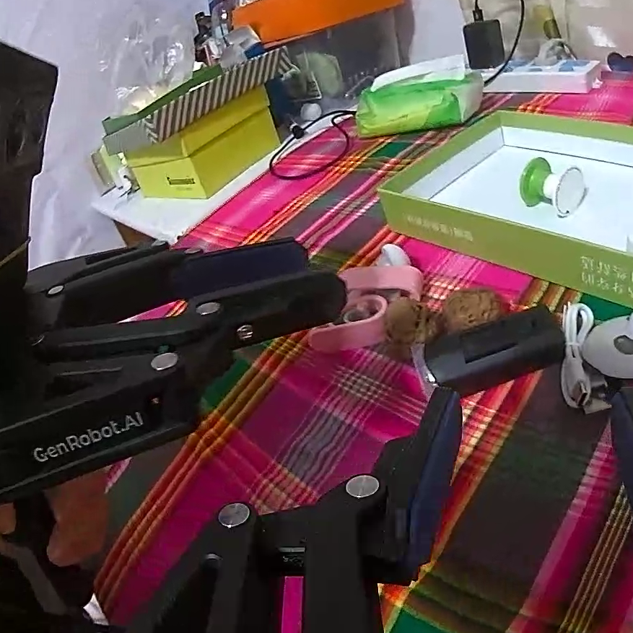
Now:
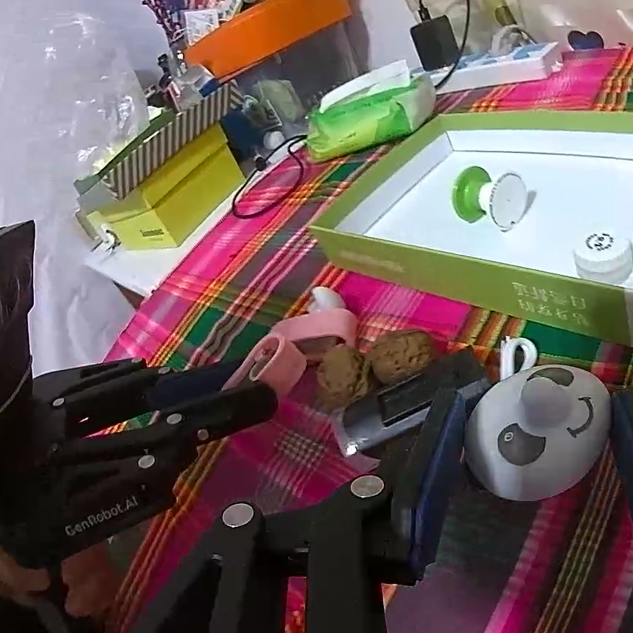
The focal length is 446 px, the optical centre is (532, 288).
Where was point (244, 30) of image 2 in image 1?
[301, 0]
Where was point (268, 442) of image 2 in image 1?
[325, 379]
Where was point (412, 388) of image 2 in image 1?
[490, 332]
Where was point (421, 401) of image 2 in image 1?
[502, 343]
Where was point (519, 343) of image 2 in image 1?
[579, 308]
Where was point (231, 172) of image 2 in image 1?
[267, 135]
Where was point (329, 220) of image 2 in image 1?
[395, 186]
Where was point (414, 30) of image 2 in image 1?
[466, 28]
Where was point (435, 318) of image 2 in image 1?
[498, 283]
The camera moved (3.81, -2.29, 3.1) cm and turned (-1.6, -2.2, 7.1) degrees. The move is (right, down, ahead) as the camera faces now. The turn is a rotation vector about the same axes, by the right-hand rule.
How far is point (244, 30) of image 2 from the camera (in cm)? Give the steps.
Match in image 1: (301, 0)
Lens distortion: too large to triangulate
Estimated depth ≈ 42.0 cm
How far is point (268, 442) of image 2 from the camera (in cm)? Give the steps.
Match in image 1: (325, 379)
Lens distortion: too large to triangulate
Estimated depth ≈ 18.2 cm
